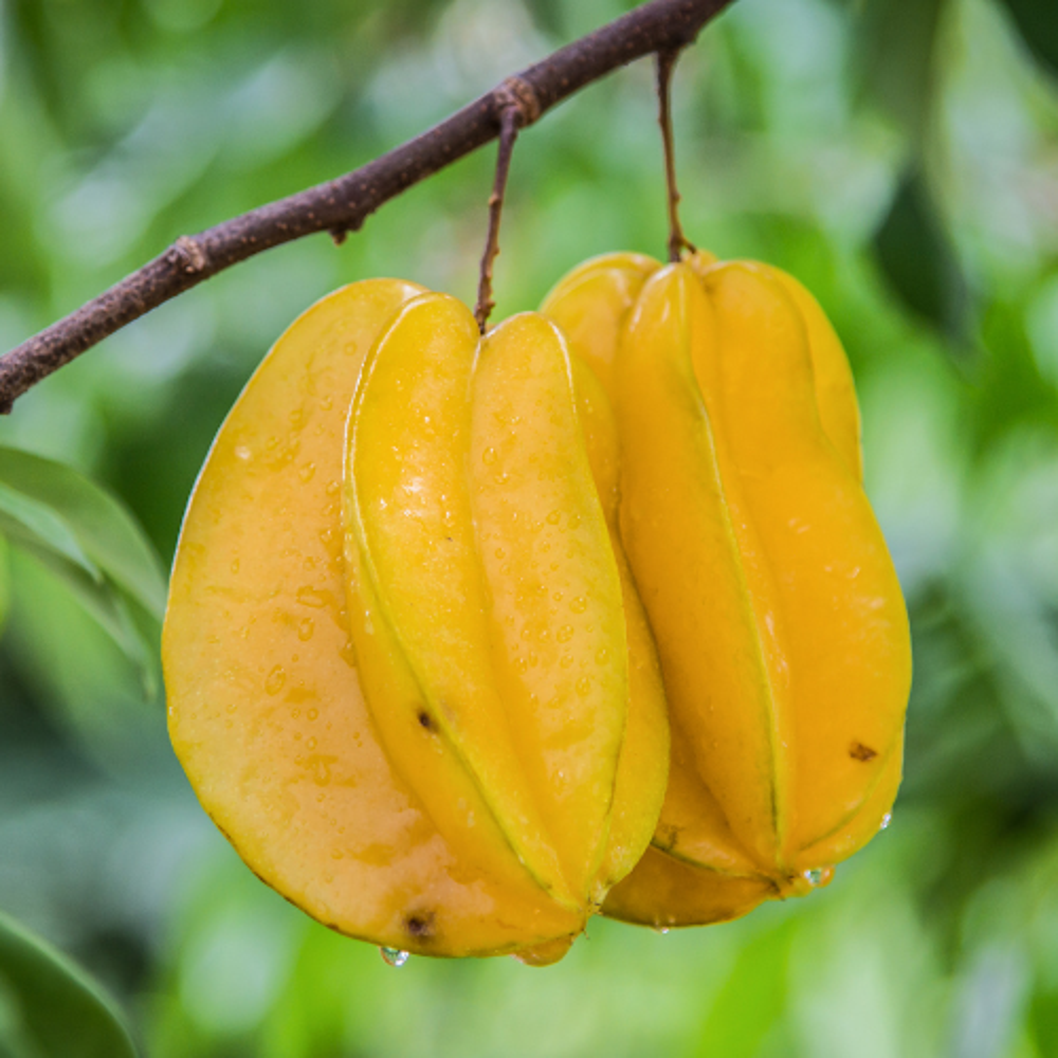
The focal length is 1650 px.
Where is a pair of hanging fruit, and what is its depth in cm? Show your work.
Position in the image: (538, 610)
Edges: (170, 718), (868, 521)
Size in the image = √((868 − 170)² + (718 − 521)²) = 725 px
Physical size ≈ 10.5 cm
Distance from the camera = focal length × physical size / size in the image = 1650 × 10.5 / 725 = 23.9 cm
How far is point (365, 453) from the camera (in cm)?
23.1
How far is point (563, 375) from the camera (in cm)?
24.3
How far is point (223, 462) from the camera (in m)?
0.248
